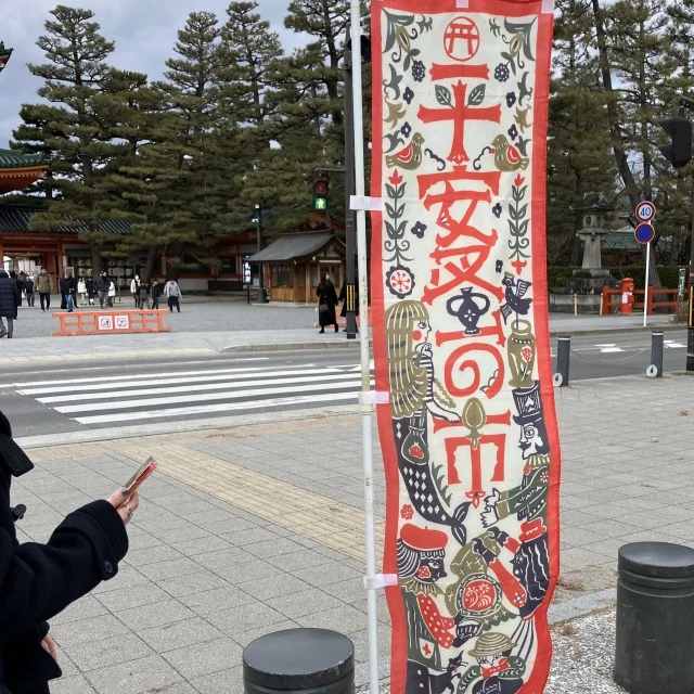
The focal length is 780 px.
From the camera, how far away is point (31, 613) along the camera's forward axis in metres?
1.76

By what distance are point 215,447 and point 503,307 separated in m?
6.11

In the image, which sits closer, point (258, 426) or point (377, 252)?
point (377, 252)

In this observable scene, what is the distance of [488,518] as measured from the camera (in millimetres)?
2885

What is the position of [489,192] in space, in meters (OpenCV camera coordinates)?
(0.54, -0.58, 2.92)

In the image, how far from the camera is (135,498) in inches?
85.7

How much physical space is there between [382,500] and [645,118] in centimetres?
3366

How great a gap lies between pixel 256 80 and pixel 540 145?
47333 millimetres

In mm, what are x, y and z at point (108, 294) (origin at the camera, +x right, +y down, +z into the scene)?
(-11983, -2648, 39219)

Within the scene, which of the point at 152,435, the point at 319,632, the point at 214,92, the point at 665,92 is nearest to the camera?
the point at 319,632

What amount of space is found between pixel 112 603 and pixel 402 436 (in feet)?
8.39

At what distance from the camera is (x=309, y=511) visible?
244 inches

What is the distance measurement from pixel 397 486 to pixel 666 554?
4.74 feet

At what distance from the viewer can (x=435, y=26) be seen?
9.23ft

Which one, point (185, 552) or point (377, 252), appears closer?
point (377, 252)

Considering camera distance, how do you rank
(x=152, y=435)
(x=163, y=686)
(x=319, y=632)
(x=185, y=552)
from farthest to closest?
(x=152, y=435)
(x=185, y=552)
(x=163, y=686)
(x=319, y=632)

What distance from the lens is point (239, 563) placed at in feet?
16.7

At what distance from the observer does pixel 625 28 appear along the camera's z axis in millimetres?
36562

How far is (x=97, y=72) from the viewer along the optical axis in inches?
1788

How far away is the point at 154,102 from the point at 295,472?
4363 cm

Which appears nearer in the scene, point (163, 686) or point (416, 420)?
point (416, 420)

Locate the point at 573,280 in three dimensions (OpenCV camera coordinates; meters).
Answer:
(10.10, -2.98, 34.81)

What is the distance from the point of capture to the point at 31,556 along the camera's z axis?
1804 millimetres
